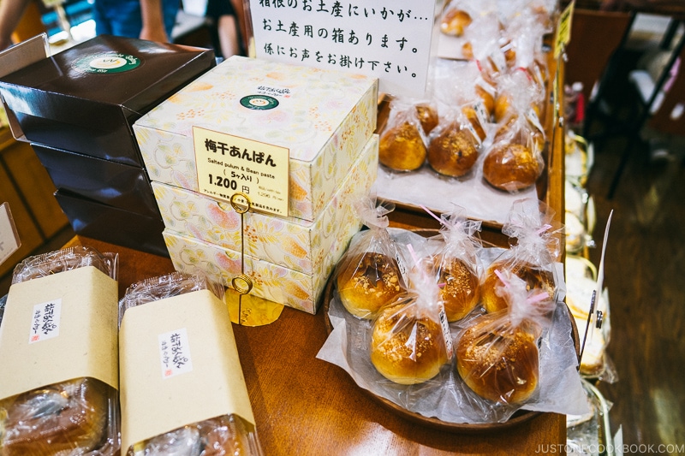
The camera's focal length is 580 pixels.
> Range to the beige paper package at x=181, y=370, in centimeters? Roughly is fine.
55
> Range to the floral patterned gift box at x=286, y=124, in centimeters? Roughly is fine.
62
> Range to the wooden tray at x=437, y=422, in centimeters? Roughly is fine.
58
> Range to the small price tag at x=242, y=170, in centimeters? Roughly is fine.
60
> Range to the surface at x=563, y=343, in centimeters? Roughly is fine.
65
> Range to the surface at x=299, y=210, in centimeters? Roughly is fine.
61
